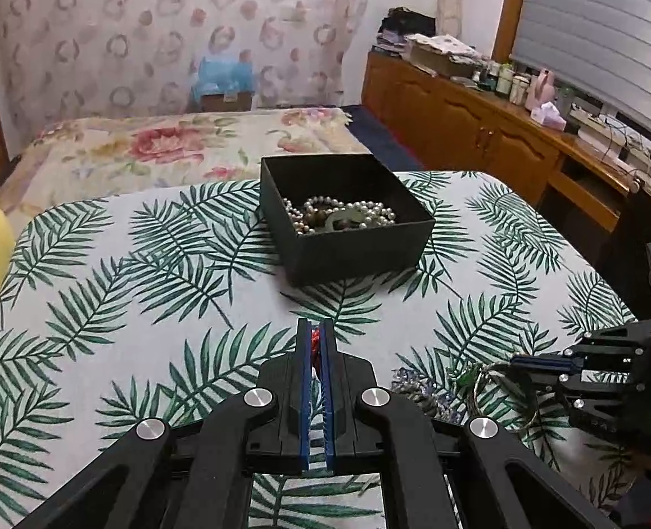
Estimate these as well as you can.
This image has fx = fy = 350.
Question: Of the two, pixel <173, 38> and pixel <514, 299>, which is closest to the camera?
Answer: Pixel <514, 299>

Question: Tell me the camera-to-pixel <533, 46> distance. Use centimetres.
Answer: Approx. 140 centimetres

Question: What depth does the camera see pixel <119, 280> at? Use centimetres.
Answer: Approx. 26 centimetres

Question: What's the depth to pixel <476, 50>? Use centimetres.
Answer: Approx. 171 centimetres

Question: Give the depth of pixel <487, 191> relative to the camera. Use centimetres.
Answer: Approx. 48 centimetres

